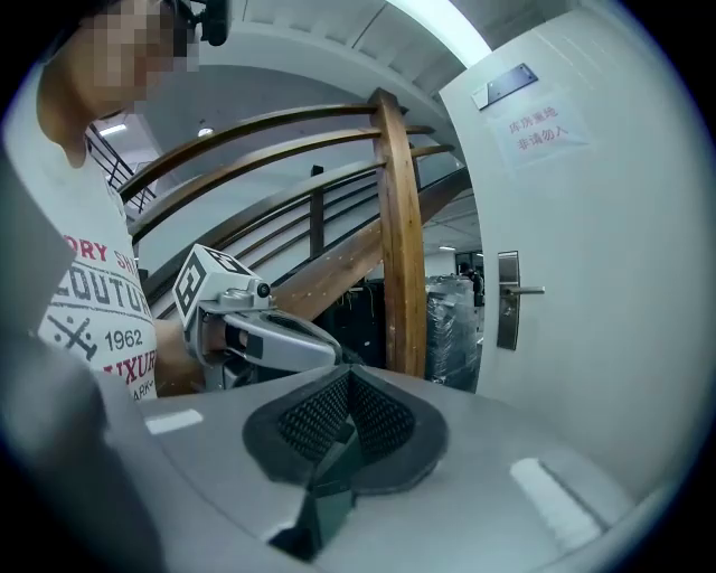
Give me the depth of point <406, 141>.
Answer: 0.81 m
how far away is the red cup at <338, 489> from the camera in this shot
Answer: red cup not found
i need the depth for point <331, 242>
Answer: 2.14 m
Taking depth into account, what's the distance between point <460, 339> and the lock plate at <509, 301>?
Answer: 0.91 m
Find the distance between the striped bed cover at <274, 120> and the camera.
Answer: not visible
